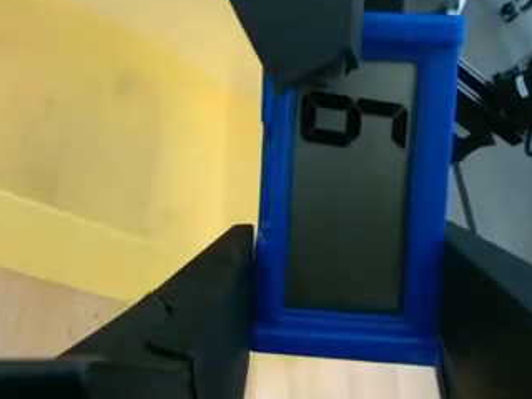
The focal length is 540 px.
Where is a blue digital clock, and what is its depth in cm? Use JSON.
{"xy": [359, 132], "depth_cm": 9.4}
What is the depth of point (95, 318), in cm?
23.4
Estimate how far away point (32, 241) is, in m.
0.197
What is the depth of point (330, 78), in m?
0.092
